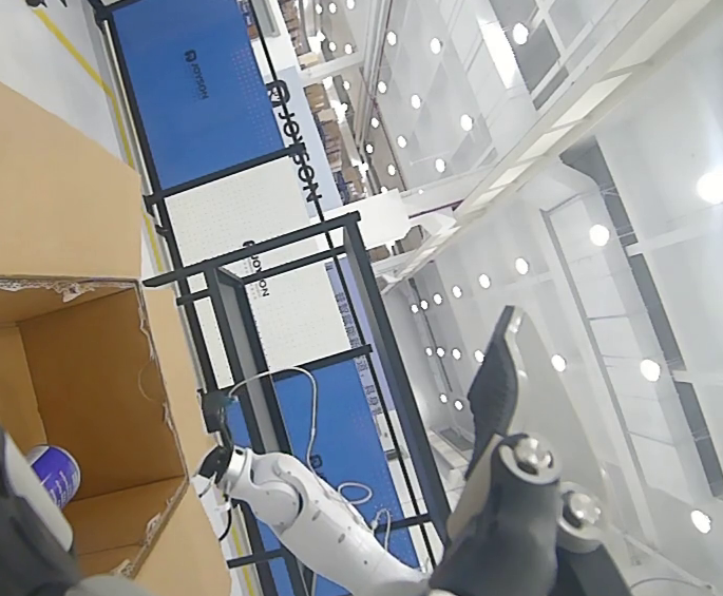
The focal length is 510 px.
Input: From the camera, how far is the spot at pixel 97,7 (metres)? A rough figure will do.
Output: 3.26 m
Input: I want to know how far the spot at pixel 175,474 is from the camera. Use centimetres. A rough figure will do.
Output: 54 cm
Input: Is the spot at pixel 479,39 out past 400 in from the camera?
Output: no
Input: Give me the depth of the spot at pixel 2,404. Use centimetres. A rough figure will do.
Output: 45 cm
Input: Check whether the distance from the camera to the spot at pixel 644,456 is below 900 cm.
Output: yes
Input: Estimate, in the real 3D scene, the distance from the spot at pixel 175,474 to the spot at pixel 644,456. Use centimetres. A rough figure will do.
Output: 593 cm
